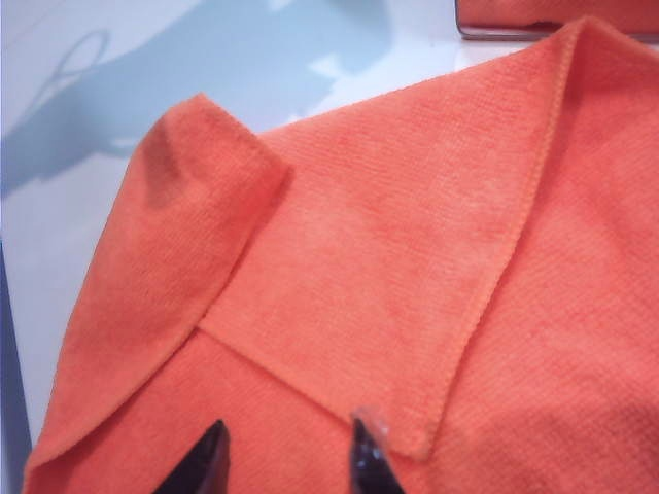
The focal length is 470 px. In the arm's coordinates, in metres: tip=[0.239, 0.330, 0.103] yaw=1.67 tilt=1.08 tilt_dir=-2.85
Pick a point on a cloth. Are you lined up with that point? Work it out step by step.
Cloth: at (391, 258)
Spot straight below the gripper: (375, 454)
Offset right in the picture ≈ 0.009 m
Offset up in the picture ≈ 0.063 m
Picture right, in the arm's axes = (cos(yaw), sin(yaw)) = (cos(1.67), sin(1.67)) = (-0.099, 0.995)
Picture up, in the arm's axes = (-sin(yaw), cos(yaw)) = (-0.995, -0.099)
Move = offset right * picture right + offset up * picture up = 0.009 * (-0.099, 0.995) + 0.063 * (-0.995, -0.099) = (-0.064, 0.003) m
Target = tip + move = (0.239, 0.330) + (-0.064, 0.003) = (0.175, 0.333) m
Length of the move = sqrt((-0.064)^2 + 0.003^2) = 0.064 m
Lined up (within 0.02 m)? 0.064 >= 0.02, so no
